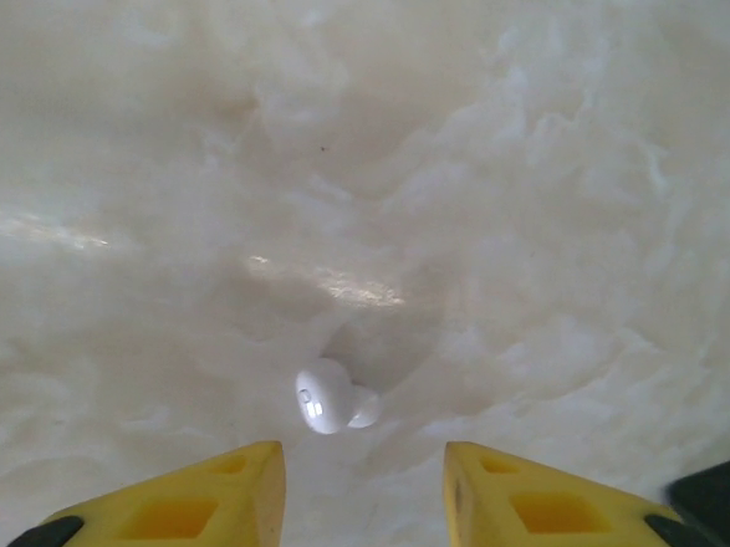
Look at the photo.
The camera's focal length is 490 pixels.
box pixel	not in frame
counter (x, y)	(524, 164)
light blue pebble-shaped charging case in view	nope
